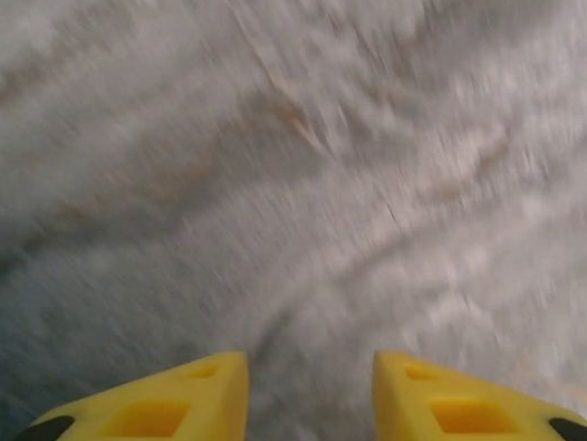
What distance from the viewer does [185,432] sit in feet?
0.20

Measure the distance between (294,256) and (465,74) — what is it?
95 mm

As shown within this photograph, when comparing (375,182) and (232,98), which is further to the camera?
(232,98)

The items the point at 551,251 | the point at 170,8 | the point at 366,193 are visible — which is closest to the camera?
the point at 551,251

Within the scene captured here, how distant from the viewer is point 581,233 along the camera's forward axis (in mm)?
135

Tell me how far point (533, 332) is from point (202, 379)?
0.10 m

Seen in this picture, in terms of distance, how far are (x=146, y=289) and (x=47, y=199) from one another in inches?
2.82

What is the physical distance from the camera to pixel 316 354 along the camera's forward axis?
0.476 feet

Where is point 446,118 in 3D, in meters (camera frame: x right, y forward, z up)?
(0.057, 0.160, 0.038)

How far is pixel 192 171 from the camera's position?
18.3 centimetres

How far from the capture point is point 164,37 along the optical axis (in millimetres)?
214

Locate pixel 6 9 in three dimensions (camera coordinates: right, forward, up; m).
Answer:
(-0.169, 0.257, 0.124)

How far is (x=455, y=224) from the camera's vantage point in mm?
147

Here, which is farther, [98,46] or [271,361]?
[98,46]

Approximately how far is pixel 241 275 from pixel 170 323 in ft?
0.10

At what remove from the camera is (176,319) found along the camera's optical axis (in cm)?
16.3

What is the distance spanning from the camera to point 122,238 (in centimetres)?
18.1

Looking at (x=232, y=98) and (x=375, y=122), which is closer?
(x=375, y=122)

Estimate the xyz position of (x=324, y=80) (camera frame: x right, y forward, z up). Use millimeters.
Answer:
(13, 180, 58)

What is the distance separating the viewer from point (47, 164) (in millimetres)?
206

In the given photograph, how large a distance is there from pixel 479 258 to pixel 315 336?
0.196 feet

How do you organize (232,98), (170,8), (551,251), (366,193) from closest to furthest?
(551,251)
(366,193)
(232,98)
(170,8)
